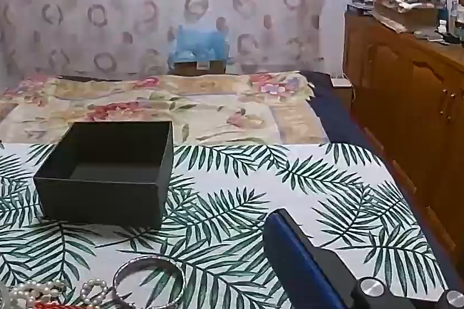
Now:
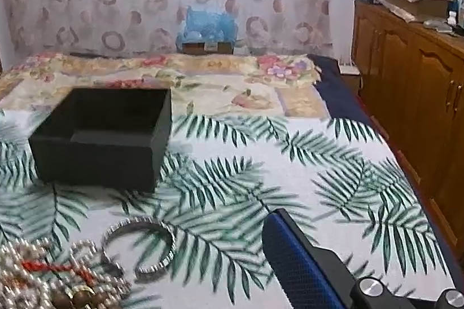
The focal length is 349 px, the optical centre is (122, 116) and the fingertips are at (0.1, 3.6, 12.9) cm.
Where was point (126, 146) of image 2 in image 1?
[131, 184]
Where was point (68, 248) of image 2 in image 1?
[80, 288]
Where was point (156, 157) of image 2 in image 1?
[161, 194]
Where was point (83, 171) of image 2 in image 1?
[89, 209]
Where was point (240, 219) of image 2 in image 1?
[246, 252]
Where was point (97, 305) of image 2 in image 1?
out of view
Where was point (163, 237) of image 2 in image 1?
[173, 273]
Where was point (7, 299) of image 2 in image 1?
out of view
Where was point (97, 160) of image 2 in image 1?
[104, 199]
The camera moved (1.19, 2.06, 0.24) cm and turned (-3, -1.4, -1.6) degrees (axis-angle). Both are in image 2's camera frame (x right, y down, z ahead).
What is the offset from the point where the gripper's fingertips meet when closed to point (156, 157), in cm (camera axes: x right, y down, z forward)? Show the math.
Same point in image 1: (161, 194)
Lens distortion: too large to triangulate
Depth by eye: about 33.1 cm
Right of the camera = (x - centre x) * depth / focal length = (156 - 122) * 33.1 / 349 = 3.2 cm
Down from the camera = (y - centre y) * depth / focal length = (157 - 116) * 33.1 / 349 = 3.9 cm
Offset = (right, down, depth) - fingertips = (3.2, 3.9, 33.1) - (0.1, 3.6, 12.9) = (3.1, 0.3, 20.2) cm
Between the fingers? no
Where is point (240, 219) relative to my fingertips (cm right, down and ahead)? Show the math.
Same point in image 1: (246, 252)
Lens distortion: too large to triangulate
Depth by eye: about 29.0 cm
Right of the camera: about 10.5 cm
Down from the camera: about 9.2 cm
Offset = (right, down, depth) - fingertips = (10.5, 9.2, 29.0) - (0.1, 3.6, 12.9) = (10.4, 5.6, 16.1) cm
Between the fingers? no
